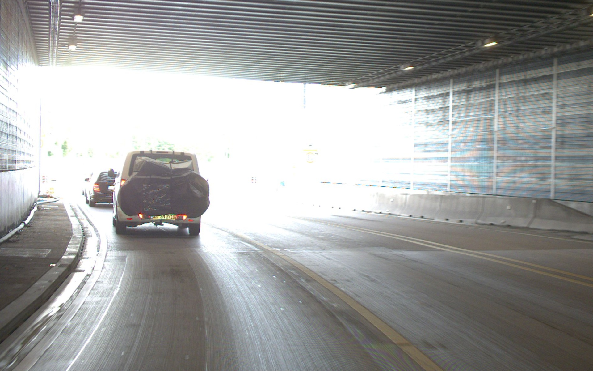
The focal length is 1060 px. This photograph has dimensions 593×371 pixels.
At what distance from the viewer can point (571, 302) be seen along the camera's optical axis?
11.8m

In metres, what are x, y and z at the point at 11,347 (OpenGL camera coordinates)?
(-2.36, -1.37, -8.81)

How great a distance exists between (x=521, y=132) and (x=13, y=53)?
17870 millimetres

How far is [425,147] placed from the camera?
41214 mm

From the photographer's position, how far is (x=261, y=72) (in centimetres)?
4241

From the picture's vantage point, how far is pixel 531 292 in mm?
12747

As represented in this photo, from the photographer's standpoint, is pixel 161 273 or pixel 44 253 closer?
pixel 161 273

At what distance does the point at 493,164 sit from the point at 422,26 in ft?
28.8

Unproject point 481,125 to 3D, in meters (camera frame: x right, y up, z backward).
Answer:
(6.31, 1.87, -35.70)

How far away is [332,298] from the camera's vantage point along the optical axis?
40.1 feet

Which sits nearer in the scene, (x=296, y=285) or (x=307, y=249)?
(x=296, y=285)

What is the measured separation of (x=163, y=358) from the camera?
8339 millimetres

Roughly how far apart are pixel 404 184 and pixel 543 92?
43.1 ft

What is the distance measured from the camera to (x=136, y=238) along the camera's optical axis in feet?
71.4

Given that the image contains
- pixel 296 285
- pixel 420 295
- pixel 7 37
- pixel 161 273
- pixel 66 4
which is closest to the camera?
pixel 420 295

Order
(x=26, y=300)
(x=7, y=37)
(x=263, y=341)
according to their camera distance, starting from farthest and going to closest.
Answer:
1. (x=7, y=37)
2. (x=26, y=300)
3. (x=263, y=341)

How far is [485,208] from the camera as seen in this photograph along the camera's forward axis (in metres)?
31.7

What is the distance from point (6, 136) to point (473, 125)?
831 inches

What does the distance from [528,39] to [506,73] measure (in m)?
5.99

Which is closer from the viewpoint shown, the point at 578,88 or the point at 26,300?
the point at 26,300

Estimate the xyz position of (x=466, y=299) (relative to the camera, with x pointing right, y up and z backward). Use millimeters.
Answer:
(1970, -1337, -12155)

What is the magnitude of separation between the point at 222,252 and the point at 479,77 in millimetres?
19422

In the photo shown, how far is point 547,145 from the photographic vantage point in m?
30.8
